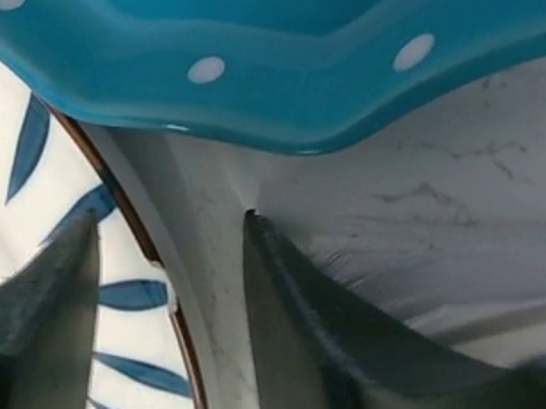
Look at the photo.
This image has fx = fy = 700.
> How far away does point <363, 336> sit from the point where this was shot? Answer in a sentence.
From the viewpoint of this photo, point <363, 336> is 87 mm away.
> What distance separates point <265, 121> from the camera? Tell me briefly.
Point <265, 121> sits 115 mm from the camera.
> Work out whether point <285, 146> or point <157, 377> is the more distant one. Answer in a sentence.
Of point <285, 146> and point <157, 377>, the one sitting further away is point <157, 377>.
> distance camera point <22, 383>
Tell me briefly.
The camera's distance to point <22, 383> comes out to 74 mm.
> Please compute the straight-line distance between point <265, 121> and point <285, 146>. Answer in a sentence.
A string stretched from point <265, 121> to point <285, 146> would measure 6 mm.
> How far does point <144, 18> lie from the point of view of this shot? Answer in a sentence.
In this image, the depth of point <144, 18> is roughly 133 mm.
